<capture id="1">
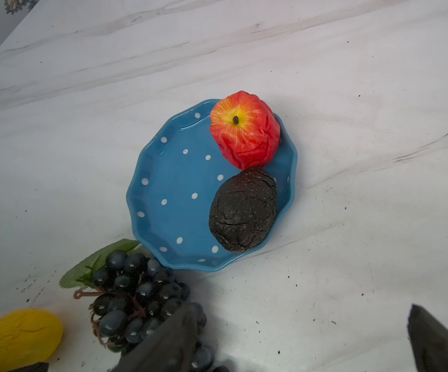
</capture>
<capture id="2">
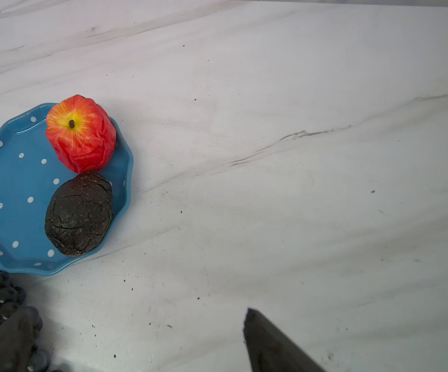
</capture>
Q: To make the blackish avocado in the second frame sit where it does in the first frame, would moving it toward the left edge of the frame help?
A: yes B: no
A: B
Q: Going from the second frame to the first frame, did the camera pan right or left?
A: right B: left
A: B
